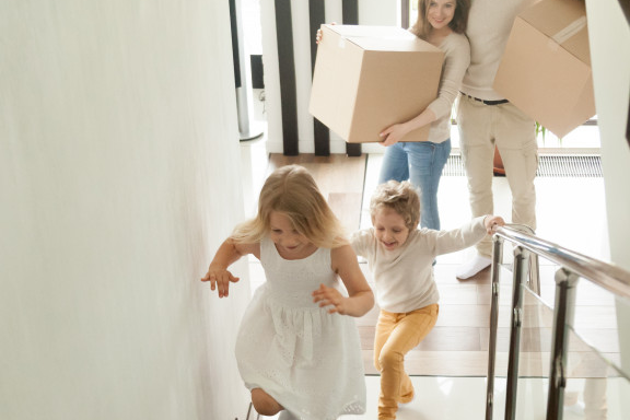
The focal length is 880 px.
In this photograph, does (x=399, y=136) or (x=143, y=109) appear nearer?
(x=143, y=109)

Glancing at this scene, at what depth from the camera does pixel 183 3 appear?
2569 mm

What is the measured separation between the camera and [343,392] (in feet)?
9.22

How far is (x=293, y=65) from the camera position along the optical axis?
5687 mm

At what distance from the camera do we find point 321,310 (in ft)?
9.02

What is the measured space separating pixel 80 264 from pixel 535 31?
7.49 feet

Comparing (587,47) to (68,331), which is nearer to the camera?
(68,331)

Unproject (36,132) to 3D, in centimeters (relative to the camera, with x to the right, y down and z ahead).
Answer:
(-46, -13, 152)

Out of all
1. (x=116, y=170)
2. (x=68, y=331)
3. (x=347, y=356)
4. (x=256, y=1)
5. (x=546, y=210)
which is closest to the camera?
(x=68, y=331)

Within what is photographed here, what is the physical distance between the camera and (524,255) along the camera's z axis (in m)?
2.24

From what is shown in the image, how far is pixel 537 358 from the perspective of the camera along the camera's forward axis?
2.07 metres

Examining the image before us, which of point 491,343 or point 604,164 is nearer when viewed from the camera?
point 604,164

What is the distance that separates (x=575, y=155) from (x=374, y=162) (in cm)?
134

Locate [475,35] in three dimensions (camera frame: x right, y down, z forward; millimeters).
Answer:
(668, -725, 3658)

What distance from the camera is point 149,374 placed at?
215 centimetres

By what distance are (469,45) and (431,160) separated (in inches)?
24.1

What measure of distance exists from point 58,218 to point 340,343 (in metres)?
1.35

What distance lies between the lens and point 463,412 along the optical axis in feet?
11.3

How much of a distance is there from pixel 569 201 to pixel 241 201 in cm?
242

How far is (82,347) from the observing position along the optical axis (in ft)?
5.62

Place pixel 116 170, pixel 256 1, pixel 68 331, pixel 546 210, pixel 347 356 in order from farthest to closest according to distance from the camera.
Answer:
pixel 256 1 → pixel 546 210 → pixel 347 356 → pixel 116 170 → pixel 68 331

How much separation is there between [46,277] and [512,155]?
275 cm

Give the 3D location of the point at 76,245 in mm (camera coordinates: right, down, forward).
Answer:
(-449, 68, 1690)
